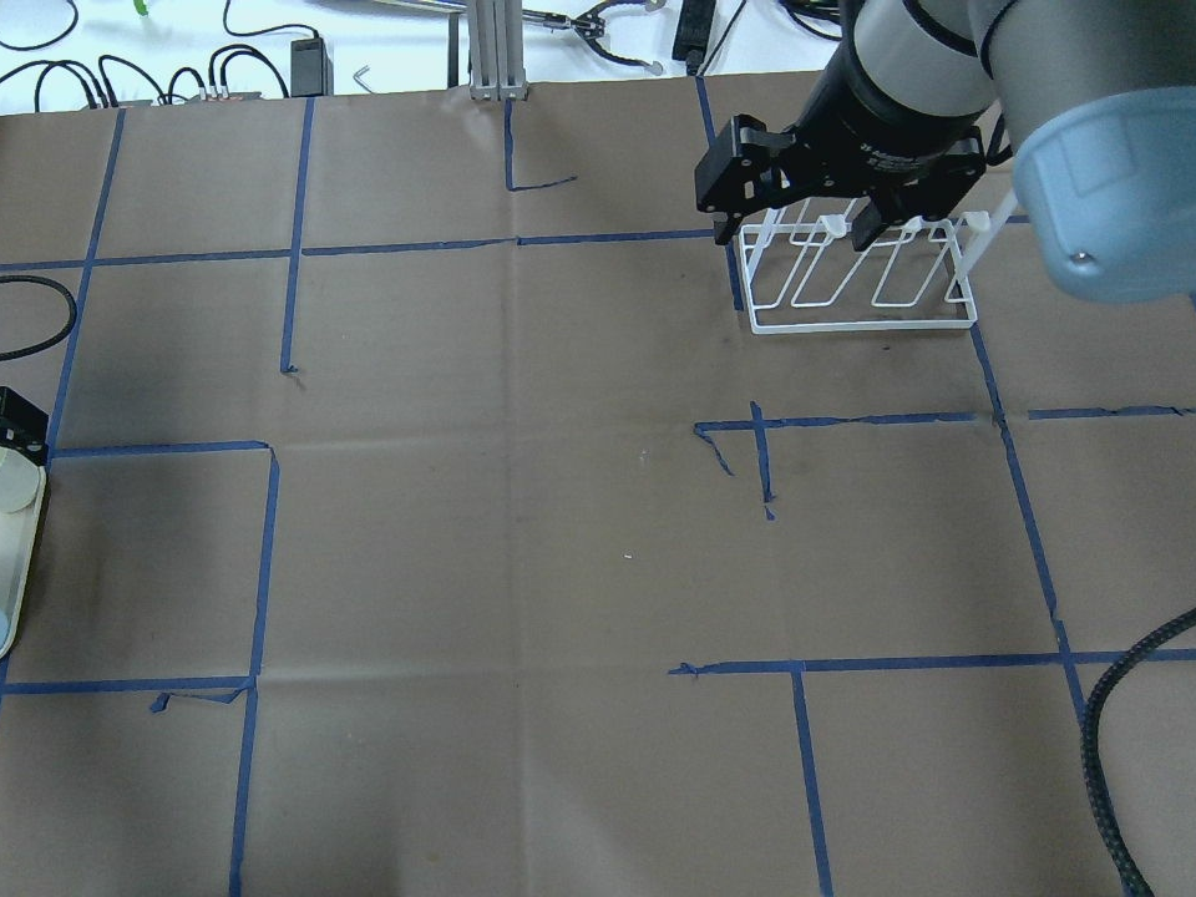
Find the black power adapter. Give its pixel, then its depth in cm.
(313, 71), 119.8 cm
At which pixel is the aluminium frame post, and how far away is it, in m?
(497, 40), 0.993 m
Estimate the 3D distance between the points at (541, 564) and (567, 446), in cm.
12.5
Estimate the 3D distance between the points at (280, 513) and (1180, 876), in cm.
82.3
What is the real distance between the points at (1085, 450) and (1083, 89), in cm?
70.4
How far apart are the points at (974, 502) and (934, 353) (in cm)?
16.4
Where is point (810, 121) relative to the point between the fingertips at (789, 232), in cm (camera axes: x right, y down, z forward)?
-3.1, -2.6, -12.3
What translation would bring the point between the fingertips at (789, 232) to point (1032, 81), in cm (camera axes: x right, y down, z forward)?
-1.7, 2.2, -28.5
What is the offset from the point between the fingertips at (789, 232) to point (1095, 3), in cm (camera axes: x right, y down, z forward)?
-0.8, 0.4, -30.2
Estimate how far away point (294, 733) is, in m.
0.774
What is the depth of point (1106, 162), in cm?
26.0
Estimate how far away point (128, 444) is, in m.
0.905
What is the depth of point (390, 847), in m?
0.734
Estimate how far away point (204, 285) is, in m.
0.984
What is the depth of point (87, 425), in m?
0.914
